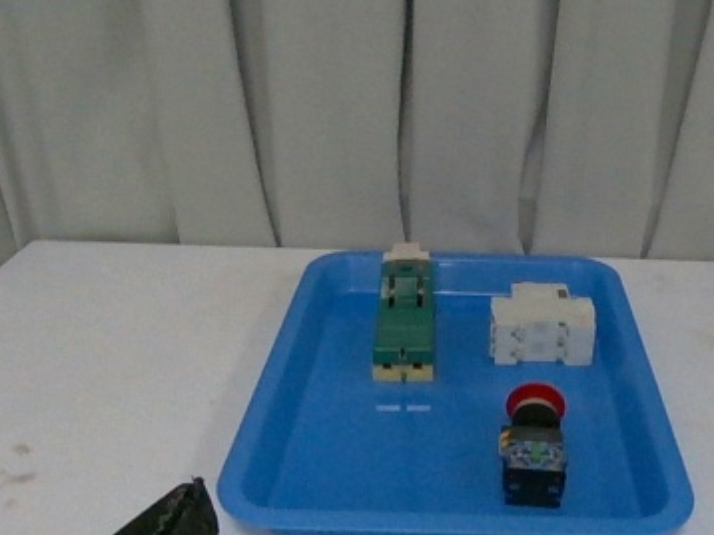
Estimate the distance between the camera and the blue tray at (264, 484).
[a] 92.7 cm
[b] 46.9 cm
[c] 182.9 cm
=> b
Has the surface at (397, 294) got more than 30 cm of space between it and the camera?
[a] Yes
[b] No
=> a
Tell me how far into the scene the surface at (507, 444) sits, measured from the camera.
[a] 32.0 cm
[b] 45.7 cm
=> b
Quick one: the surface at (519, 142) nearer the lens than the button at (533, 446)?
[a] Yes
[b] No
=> b
